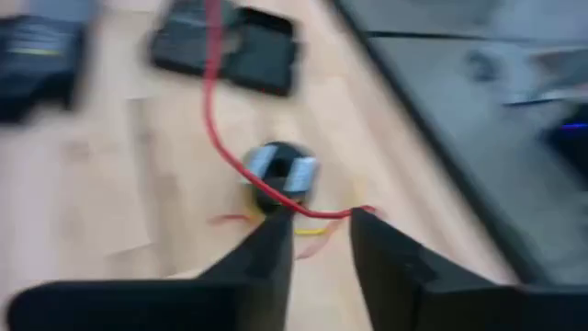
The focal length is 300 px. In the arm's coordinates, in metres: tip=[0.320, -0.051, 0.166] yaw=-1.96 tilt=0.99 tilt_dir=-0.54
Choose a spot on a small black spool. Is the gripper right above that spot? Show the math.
Small black spool: at (280, 164)
Going straight down, the gripper lands at: (260, 307)
Offset right in the picture: about 0.005 m
Offset up in the picture: about 0.121 m
Picture right, in the arm's axes = (cos(yaw), sin(yaw)) = (cos(-1.96), sin(-1.96)) = (-0.379, -0.925)
Picture up, in the arm's axes = (-sin(yaw), cos(yaw)) = (0.925, -0.379)
Move = offset right * picture right + offset up * picture up = 0.005 * (-0.379, -0.925) + 0.121 * (0.925, -0.379) = (0.110, -0.050) m
Goal = tip + move = (0.320, -0.051) + (0.110, -0.050) = (0.430, -0.101) m
Distance to move = sqrt(0.110^2 + (-0.050)^2) = 0.121 m
Lined up (within 0.02 m)? 0.121 >= 0.02, so no
